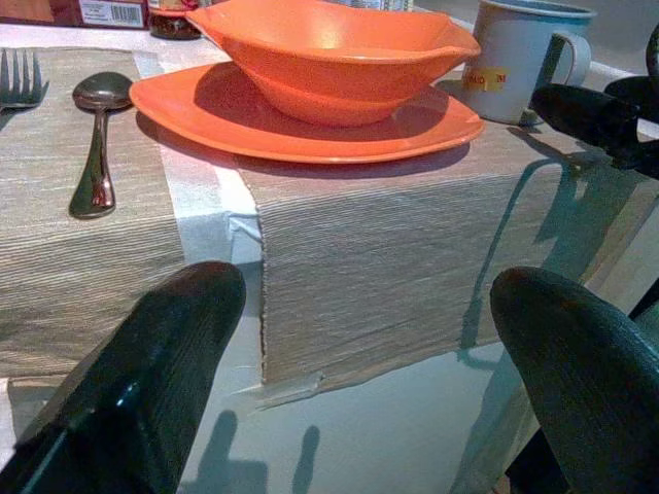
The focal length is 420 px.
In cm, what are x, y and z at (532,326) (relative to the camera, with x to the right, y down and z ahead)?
(4.0, 1.5, 8.3)

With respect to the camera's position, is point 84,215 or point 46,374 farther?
point 46,374

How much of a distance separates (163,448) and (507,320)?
0.073 metres

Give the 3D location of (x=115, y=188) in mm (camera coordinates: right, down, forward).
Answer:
(-102, -29, 196)

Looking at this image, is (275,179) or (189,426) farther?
(275,179)

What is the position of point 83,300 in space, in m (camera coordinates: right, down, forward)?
(-0.107, 0.022, 0.179)

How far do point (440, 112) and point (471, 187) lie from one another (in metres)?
0.081

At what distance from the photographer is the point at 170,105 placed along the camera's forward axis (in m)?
0.256

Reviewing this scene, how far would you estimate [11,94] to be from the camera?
26.8 centimetres

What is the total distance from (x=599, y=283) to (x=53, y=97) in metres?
0.489

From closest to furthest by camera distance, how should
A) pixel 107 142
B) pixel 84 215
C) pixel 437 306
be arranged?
pixel 84 215, pixel 107 142, pixel 437 306

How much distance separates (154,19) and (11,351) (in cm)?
40.0

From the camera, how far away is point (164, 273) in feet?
0.627

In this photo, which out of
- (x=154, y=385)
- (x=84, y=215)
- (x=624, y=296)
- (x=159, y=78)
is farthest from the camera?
(x=624, y=296)

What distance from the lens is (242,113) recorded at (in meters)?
0.272

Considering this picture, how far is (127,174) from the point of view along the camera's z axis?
0.678 ft

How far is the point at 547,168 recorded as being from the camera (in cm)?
26.9

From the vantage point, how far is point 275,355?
285mm

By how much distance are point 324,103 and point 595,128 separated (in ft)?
0.524

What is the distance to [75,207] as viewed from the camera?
0.179 metres

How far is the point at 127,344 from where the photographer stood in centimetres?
6.4

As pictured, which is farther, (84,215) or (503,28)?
(503,28)

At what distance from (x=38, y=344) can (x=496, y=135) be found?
304mm
